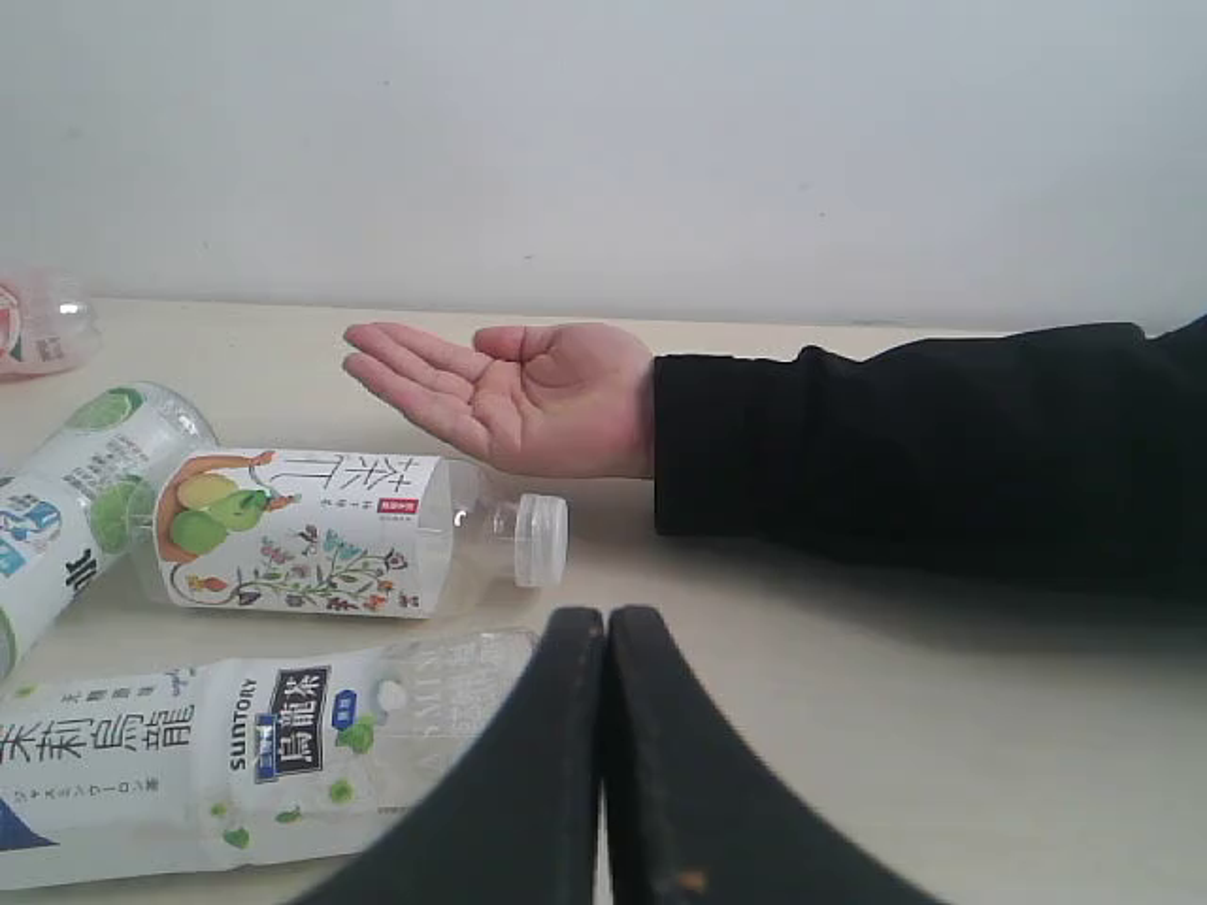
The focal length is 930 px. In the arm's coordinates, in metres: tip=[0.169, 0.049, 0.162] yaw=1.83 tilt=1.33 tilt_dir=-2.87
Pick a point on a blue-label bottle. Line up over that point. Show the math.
Blue-label bottle: pixel (229, 756)
Going straight down, the gripper lands: below the image
Offset right in the image ≈ -0.110 m
Offset up in the image ≈ 0.091 m
Image right, in the arm's axes = (cos(yaw), sin(yaw)) = (cos(1.83), sin(1.83)) = (-0.256, 0.967)
Image up, in the arm's axes = (-sin(yaw), cos(yaw)) = (-0.967, -0.256)
Move = offset right · image right + offset up · image up = -0.110 · (-0.256, 0.967) + 0.091 · (-0.967, -0.256) = (-0.060, -0.130) m
New position = tip + move = (0.169, 0.049) + (-0.060, -0.130) = (0.109, -0.081) m
Length of the move = √((-0.060)² + (-0.130)²) = 0.143 m
Lined up before moving (within 0.02 m)? 0.143 ≥ 0.02, so no
